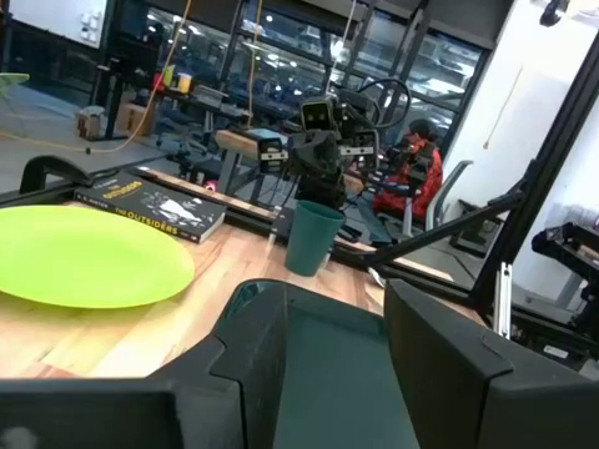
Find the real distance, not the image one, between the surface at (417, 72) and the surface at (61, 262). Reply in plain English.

roughly 15.7 feet

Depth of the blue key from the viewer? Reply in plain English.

I can't tell, because I don't see any blue key.

